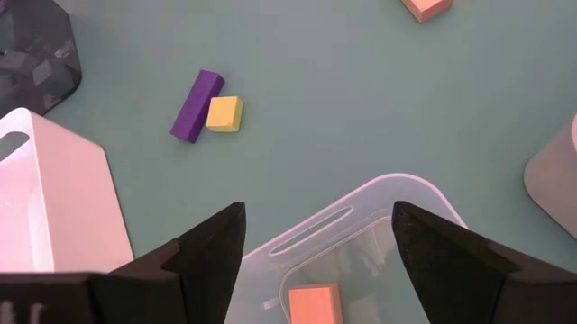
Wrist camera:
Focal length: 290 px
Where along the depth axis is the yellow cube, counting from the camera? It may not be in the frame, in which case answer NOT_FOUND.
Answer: 28.3 centimetres or so.
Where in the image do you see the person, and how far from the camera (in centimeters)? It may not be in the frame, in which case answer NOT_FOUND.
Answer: NOT_FOUND
